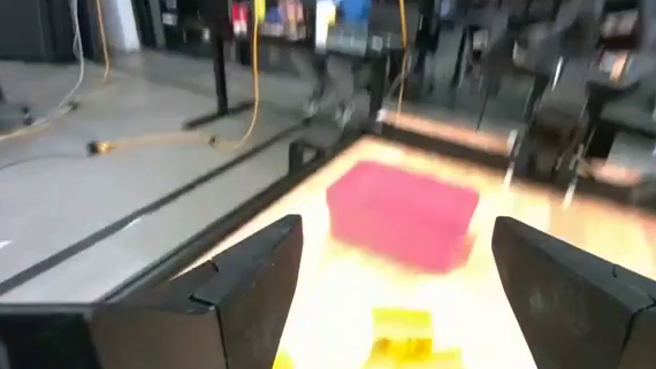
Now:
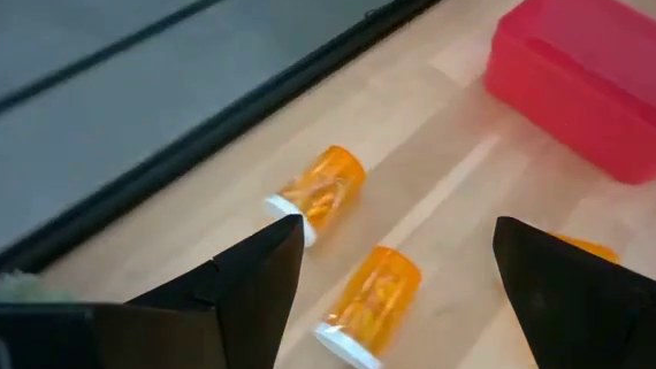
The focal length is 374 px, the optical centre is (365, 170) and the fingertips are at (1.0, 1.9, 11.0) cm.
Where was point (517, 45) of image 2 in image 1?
[347, 204]
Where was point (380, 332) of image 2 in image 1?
out of view
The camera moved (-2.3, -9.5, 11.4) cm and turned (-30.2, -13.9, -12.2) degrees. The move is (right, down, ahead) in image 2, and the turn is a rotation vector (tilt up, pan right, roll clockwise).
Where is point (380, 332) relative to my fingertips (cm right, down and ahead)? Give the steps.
Same point in image 1: out of view, so can't triangulate
Estimated depth ≈ 21.9 cm
Right of the camera = (x - centre x) × depth / focal length = (380 - 365) × 21.9 / 374 = 0.9 cm
Down from the camera = (y - centre y) × depth / focal length = (332 - 170) × 21.9 / 374 = 9.5 cm
Offset = (right, down, depth) - fingertips = (0.9, 9.5, 21.9) - (1.0, 1.9, 11.0) = (-0.1, 7.6, 10.9) cm
Is that point where the fingertips would close? no
